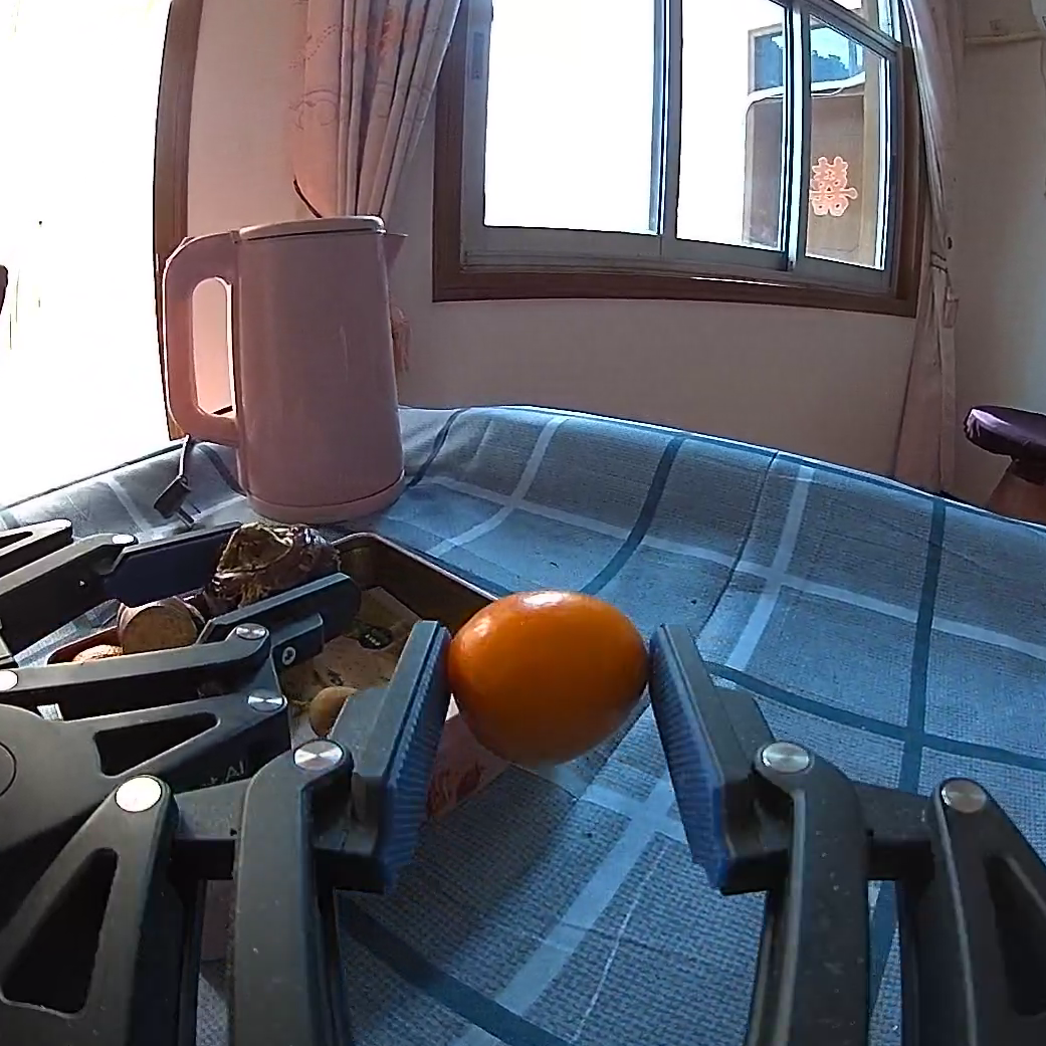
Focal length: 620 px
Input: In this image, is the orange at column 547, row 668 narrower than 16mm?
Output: No.
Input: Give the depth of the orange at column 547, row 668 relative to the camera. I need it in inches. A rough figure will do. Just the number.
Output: 4
